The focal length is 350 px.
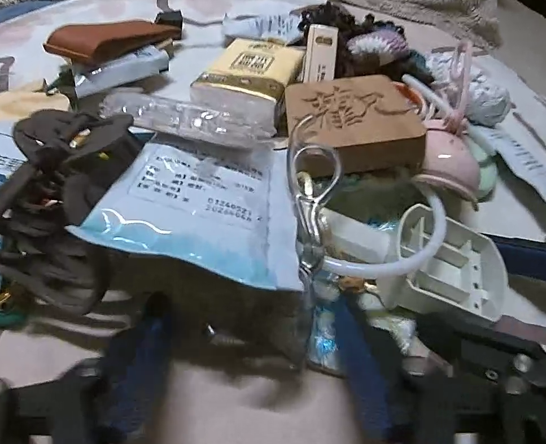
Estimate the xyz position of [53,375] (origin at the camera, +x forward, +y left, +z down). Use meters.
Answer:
(0.104, 0.083, 0.060)

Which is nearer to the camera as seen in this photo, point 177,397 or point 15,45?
point 177,397

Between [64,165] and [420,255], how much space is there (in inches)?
5.06

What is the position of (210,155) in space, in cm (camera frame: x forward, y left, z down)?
(13.8, 2.5, -2.7)

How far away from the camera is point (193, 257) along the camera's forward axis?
93 millimetres

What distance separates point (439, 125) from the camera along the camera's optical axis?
0.17 metres

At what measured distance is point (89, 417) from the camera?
5.7 centimetres

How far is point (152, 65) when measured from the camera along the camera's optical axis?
0.668ft

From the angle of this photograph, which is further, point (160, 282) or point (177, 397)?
point (160, 282)

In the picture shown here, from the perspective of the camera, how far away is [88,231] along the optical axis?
0.286 ft

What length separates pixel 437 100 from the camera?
0.572 ft

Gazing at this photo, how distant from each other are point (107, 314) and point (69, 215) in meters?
0.05

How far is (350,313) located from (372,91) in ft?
0.40

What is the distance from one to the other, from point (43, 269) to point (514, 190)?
262mm

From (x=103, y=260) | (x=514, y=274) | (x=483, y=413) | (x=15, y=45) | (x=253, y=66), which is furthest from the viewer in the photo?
(x=15, y=45)

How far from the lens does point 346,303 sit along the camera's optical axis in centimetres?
11.3

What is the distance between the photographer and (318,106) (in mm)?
169

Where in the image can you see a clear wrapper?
(299,321)
